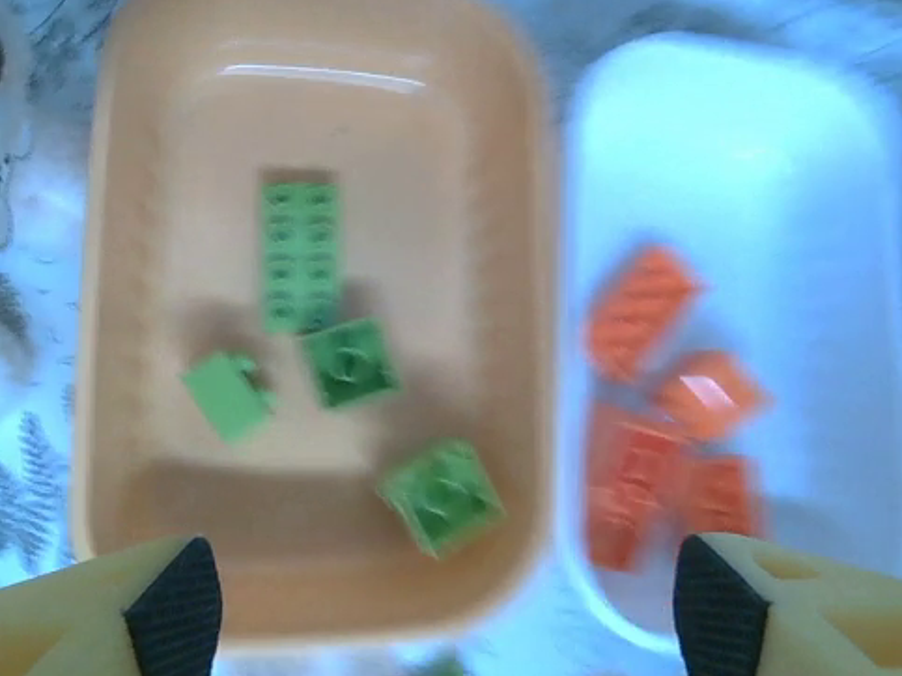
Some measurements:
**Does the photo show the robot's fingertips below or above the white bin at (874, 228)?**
below

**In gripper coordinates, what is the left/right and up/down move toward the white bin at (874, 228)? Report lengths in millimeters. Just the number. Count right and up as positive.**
(213, -49)

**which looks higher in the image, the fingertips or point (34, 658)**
the fingertips

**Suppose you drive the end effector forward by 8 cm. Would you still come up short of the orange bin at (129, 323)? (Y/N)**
Y

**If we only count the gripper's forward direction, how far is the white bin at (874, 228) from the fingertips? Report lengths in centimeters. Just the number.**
26

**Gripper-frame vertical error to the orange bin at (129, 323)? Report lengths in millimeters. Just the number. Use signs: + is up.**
-52

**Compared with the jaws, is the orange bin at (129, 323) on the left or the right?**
left

